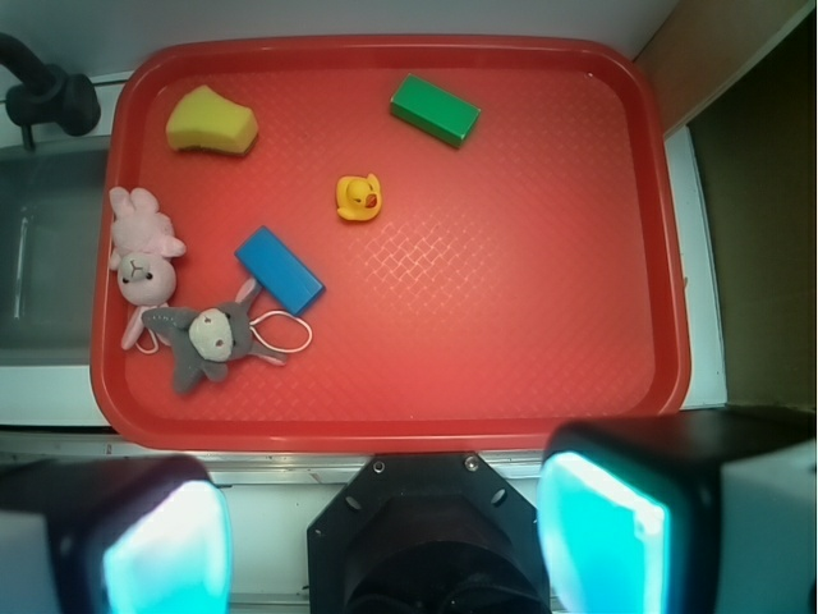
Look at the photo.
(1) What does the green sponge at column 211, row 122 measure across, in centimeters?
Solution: 3.9 centimeters
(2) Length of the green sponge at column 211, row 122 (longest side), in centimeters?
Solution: 6.0 centimeters
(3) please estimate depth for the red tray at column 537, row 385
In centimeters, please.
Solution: 28.2 centimeters
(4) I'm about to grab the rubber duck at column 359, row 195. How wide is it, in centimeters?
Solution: 3.0 centimeters
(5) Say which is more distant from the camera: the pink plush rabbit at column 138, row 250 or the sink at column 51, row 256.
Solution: the sink
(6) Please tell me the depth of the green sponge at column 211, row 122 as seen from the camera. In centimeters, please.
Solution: 27.9 centimeters
